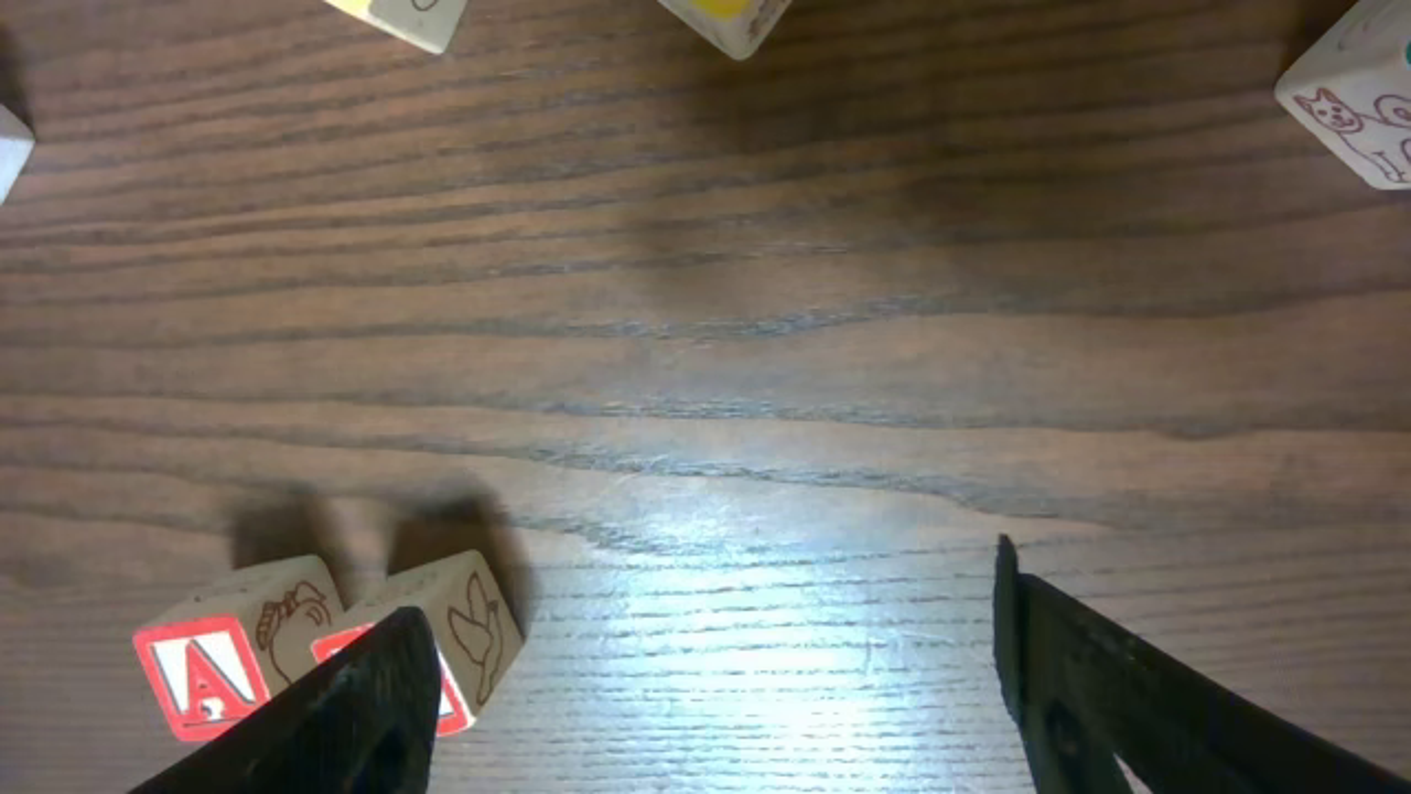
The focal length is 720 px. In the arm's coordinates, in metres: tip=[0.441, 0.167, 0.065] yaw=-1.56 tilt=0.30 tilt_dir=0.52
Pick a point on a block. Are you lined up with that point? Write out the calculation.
Block: pixel (223, 649)
Spot straight below the gripper: (746, 491)
Offset right in the picture ≈ -0.115 m
Offset up in the picture ≈ -0.036 m
Picture right, in the arm's axes = (cos(yaw), sin(yaw)) = (cos(-1.56), sin(-1.56)) = (0.011, -1.000)
Picture up, in the arm's axes = (-sin(yaw), cos(yaw)) = (1.000, 0.011)
Move = offset right × picture right + offset up × picture up = -0.115 × (0.011, -1.000) + (-0.036) × (1.000, 0.011) = (-0.037, 0.115) m
Target = tip + move = (0.441, 0.167) + (-0.037, 0.115) = (0.404, 0.282) m
Length of the move = √((-0.037)² + 0.115²) = 0.121 m
Lined up (within 0.02 m)? 0.121 ≥ 0.02, so no
